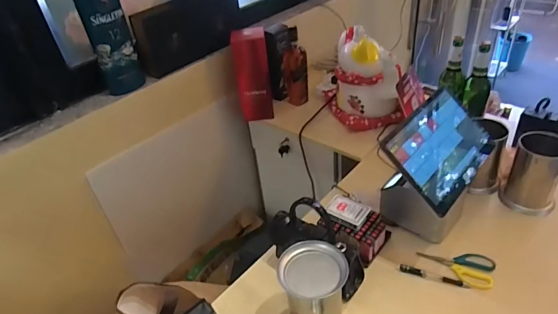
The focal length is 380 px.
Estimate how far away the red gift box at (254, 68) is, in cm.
127.2
